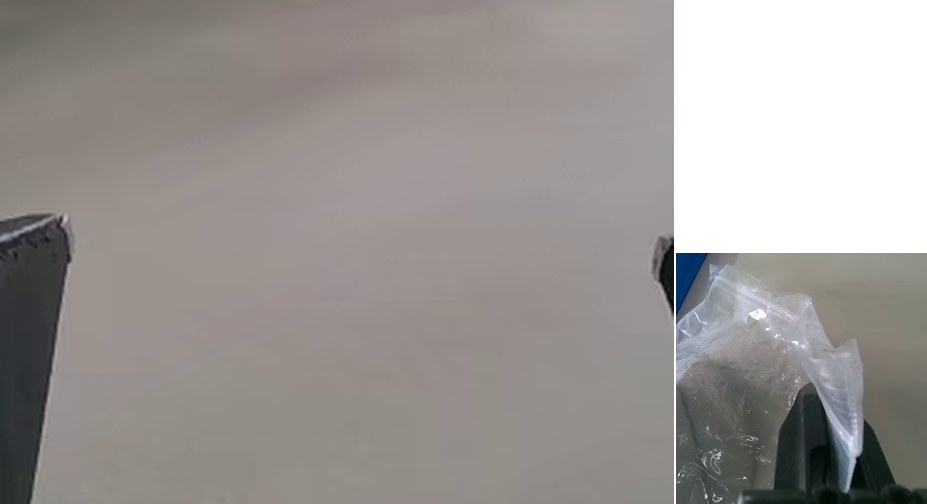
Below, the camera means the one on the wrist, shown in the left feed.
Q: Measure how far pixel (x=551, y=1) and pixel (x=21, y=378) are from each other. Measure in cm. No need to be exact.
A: roughly 20 cm
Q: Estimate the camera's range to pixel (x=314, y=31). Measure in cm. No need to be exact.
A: roughly 25 cm
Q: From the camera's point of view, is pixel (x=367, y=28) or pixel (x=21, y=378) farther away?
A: pixel (x=367, y=28)
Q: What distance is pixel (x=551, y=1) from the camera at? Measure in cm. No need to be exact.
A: roughly 26 cm
